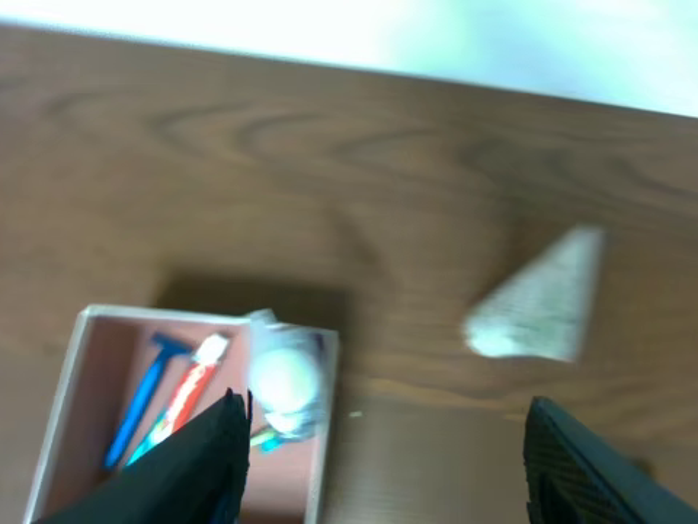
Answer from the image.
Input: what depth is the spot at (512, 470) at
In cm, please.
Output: 41.1cm
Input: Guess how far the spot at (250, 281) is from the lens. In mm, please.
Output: 465mm
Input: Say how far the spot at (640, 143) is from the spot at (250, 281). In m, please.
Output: 0.439m
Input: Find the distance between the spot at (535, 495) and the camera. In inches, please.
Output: 3.4in
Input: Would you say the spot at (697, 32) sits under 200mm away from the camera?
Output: no
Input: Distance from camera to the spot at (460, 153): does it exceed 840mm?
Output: no
